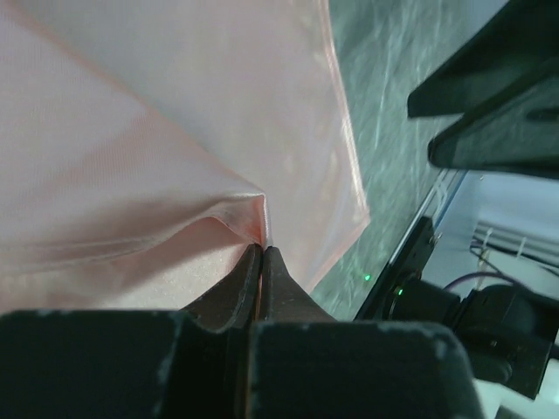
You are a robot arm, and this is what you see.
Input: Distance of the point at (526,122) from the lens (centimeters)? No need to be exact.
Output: 12 centimeters
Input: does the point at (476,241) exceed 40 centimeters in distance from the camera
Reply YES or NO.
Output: YES
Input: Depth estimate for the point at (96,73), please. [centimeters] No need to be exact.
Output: 12 centimeters
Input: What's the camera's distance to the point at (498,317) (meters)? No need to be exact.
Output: 0.30 meters
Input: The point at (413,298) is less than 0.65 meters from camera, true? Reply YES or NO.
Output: YES
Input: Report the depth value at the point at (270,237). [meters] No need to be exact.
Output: 0.20 meters
